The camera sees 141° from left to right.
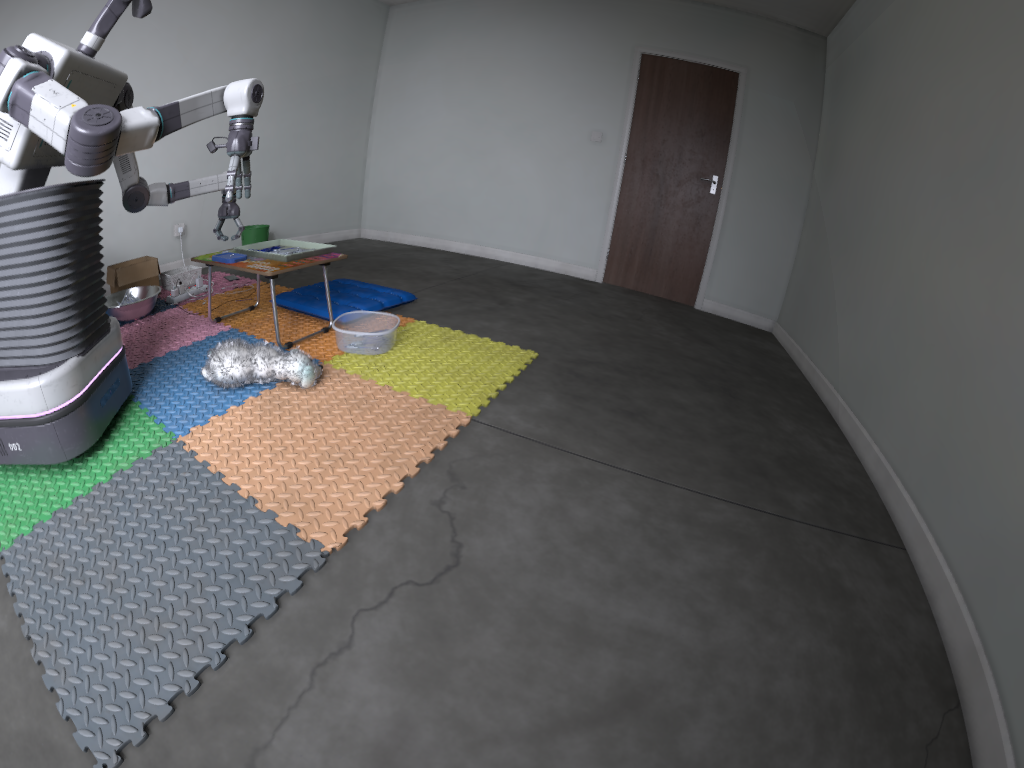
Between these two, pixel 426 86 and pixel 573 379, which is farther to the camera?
pixel 426 86

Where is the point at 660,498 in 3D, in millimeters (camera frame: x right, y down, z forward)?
(363, 280, 949)

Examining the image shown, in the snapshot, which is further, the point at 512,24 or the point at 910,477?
the point at 512,24

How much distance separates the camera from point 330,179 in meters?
3.33

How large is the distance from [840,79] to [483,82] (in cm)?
287.9

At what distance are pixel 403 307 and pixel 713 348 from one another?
66.76 inches

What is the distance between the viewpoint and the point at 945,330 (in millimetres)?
819

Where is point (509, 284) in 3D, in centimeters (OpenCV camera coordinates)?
(-1.7, -66.8, 274.5)

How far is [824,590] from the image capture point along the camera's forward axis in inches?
26.64

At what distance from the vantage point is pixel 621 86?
2624mm

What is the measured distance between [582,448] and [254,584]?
852 millimetres

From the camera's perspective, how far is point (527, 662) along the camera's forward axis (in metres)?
0.54

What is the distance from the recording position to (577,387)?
1448 millimetres

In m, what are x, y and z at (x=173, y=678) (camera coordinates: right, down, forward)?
(-0.495, 0.431, 0.354)

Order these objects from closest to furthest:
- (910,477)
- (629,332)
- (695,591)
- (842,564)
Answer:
(695,591)
(842,564)
(910,477)
(629,332)

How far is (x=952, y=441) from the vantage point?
0.71 metres

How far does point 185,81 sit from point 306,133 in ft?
4.21

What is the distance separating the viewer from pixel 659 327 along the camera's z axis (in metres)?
2.35

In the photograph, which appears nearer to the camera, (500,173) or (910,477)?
(910,477)

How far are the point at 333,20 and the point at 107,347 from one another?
3578 millimetres

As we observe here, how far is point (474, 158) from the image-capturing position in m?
3.29

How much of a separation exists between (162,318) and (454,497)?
1753mm

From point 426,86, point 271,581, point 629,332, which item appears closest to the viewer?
point 271,581
